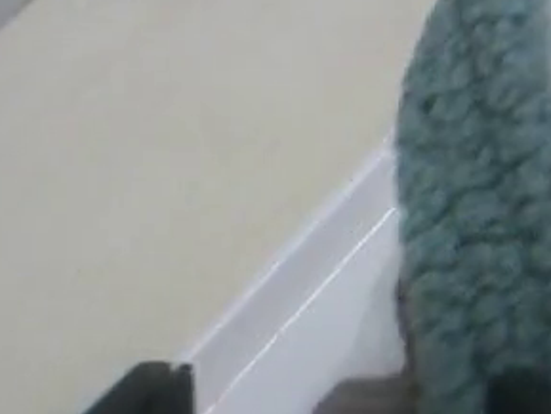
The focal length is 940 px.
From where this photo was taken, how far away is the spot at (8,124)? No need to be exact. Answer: 38 centimeters
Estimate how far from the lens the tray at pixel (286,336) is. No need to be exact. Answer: 33 centimeters
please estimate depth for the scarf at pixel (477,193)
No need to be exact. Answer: 15 centimeters
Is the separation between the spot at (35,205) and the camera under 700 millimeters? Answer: Yep
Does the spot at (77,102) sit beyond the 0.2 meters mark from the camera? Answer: Yep
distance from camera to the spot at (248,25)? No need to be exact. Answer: 40 centimeters
